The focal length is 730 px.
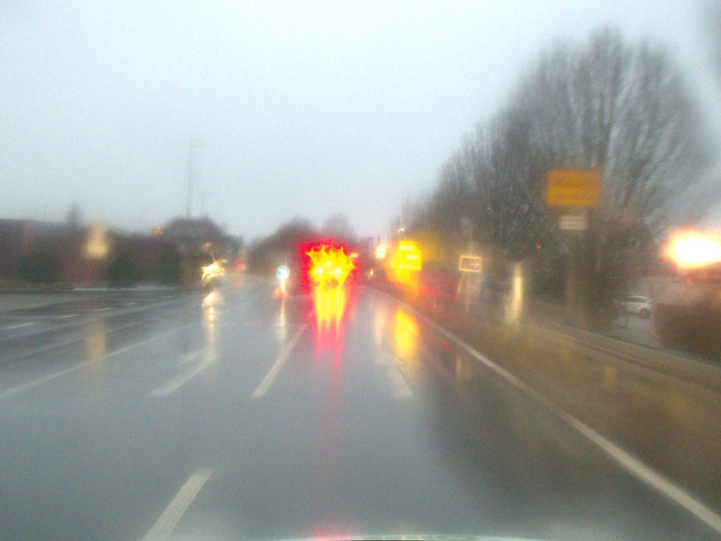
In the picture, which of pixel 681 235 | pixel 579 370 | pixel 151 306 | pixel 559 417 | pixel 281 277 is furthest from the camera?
pixel 151 306

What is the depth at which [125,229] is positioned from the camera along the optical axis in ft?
117

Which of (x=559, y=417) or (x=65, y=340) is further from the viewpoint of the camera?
(x=65, y=340)

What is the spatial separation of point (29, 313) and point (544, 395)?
1127 inches

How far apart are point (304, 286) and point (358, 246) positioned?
85.1 ft

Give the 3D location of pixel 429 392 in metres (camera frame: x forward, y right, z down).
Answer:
(46.07, 4.36, 7.38)

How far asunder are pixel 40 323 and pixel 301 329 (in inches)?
448

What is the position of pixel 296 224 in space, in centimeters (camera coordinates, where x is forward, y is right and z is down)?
(3331, -293, -198)

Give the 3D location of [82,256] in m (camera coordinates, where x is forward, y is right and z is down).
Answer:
(35.18, -13.27, -0.62)

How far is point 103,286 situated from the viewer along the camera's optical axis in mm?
35459

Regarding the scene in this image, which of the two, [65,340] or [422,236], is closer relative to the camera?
[65,340]

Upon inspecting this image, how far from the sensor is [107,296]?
3350 cm

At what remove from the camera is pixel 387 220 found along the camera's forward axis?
46.4m

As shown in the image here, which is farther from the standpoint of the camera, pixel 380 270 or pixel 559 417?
pixel 380 270

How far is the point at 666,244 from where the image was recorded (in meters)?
20.0

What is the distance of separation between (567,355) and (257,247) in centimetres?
2324

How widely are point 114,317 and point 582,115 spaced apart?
2611 centimetres

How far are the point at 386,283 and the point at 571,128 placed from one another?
3540 cm

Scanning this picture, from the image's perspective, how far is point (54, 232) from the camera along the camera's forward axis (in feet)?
112

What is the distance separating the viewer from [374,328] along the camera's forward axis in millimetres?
53528

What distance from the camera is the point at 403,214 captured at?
46385 mm

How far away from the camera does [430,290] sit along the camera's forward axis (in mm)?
46415

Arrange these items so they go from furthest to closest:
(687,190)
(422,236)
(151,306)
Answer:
(422,236), (151,306), (687,190)
